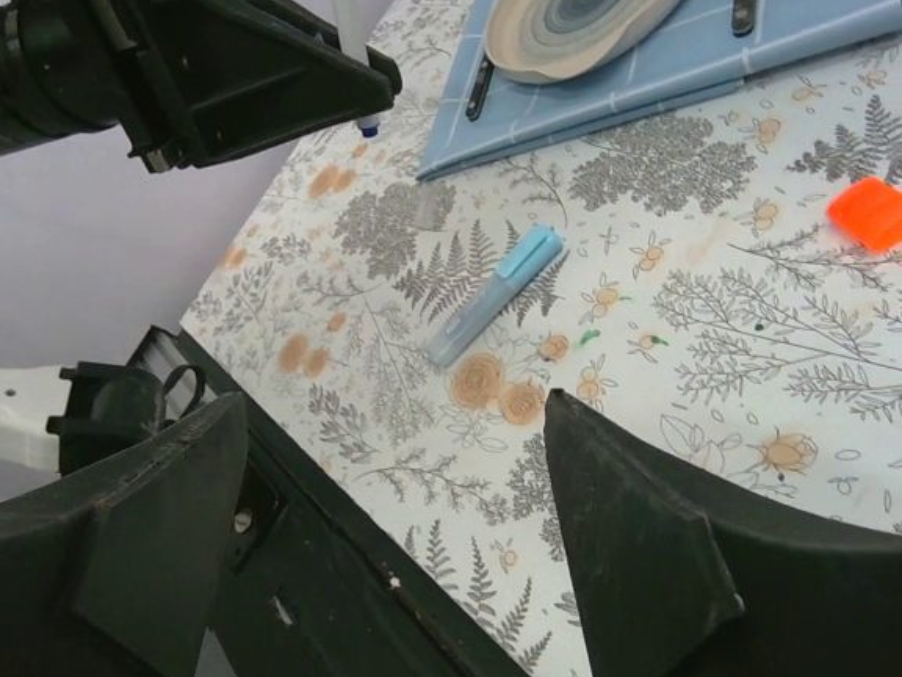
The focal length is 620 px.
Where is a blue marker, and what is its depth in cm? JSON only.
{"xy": [542, 245], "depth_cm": 40.4}
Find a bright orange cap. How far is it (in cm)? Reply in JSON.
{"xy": [865, 212], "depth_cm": 28.3}
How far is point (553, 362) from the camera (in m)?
0.37
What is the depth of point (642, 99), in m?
0.40
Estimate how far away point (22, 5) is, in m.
0.24
